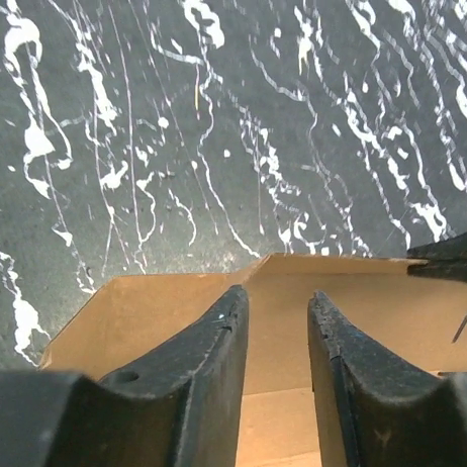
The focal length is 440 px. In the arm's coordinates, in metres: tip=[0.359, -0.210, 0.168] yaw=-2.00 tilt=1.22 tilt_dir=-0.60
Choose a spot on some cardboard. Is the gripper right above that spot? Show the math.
Cardboard: at (408, 310)
Going straight down, the gripper lands at: (180, 337)
Gap right in the image ≈ 0.104 m
Gap up in the image ≈ 0.011 m
Image right, in the arm's axes = (cos(yaw), sin(yaw)) = (cos(-2.00), sin(-2.00)) = (-0.416, -0.909)
Image up, in the arm's axes = (-sin(yaw), cos(yaw)) = (0.909, -0.416)
Move = gap right × image right + gap up × image up = 0.104 × (-0.416, -0.909) + 0.011 × (0.909, -0.416) = (-0.033, -0.099) m
Goal = tip + move = (0.359, -0.210) + (-0.033, -0.099) = (0.326, -0.309) m
Distance to move = √((-0.033)² + (-0.099)²) = 0.104 m
Lined up (within 0.02 m)? 0.104 ≥ 0.02, so no
